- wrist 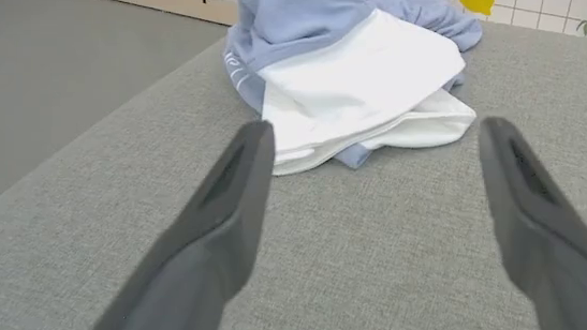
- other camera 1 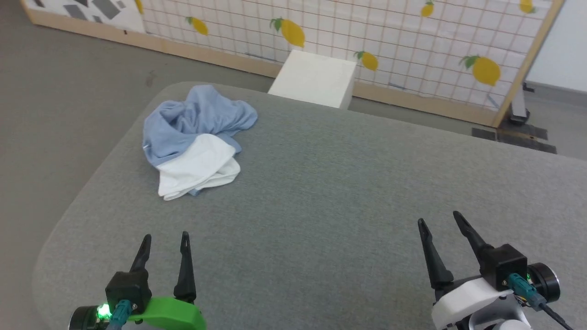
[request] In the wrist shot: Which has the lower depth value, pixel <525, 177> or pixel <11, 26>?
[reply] pixel <525, 177>
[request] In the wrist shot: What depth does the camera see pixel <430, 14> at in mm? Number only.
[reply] 396
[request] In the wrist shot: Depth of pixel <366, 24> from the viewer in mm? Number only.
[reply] 323
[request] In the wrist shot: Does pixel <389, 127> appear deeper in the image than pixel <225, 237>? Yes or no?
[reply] Yes.
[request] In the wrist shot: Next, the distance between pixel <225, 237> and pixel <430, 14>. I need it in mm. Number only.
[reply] 359
